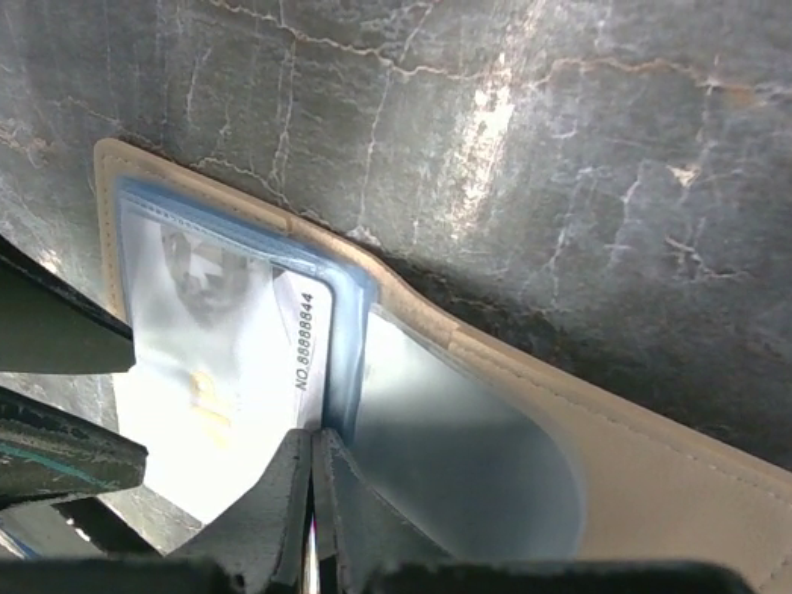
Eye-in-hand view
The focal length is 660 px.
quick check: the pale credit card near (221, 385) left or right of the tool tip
Left.

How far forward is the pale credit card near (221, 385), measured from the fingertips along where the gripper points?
1.4 centimetres.

